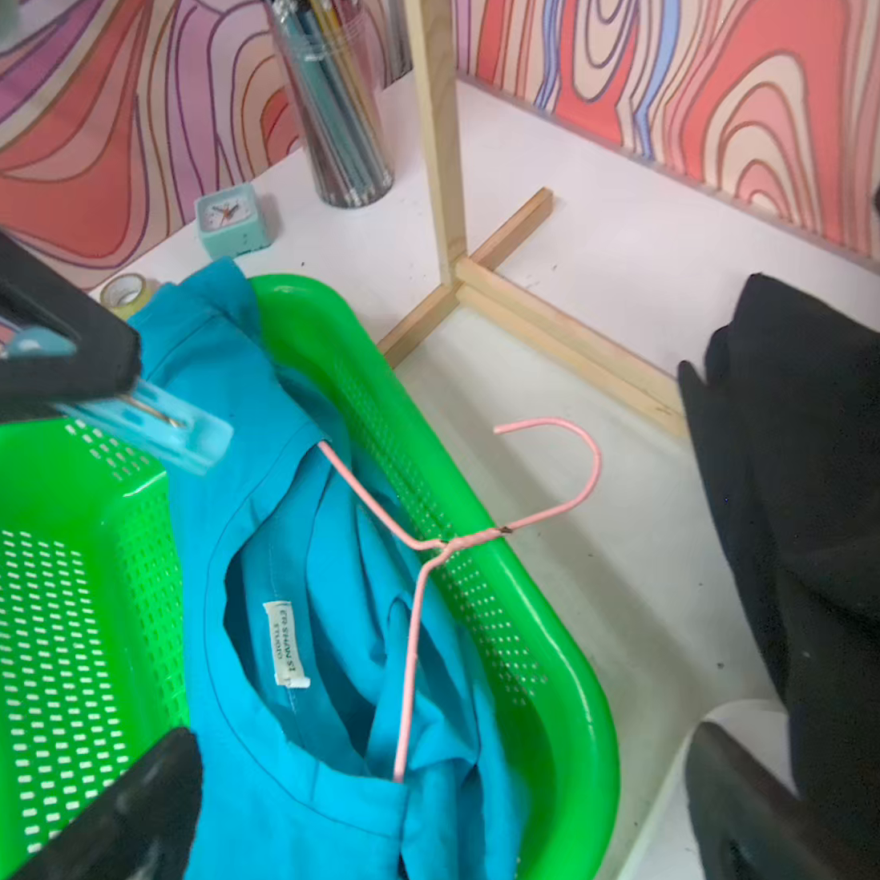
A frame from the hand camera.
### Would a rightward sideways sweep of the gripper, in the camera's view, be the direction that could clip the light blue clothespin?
No

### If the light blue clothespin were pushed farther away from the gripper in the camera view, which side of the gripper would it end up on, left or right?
Left

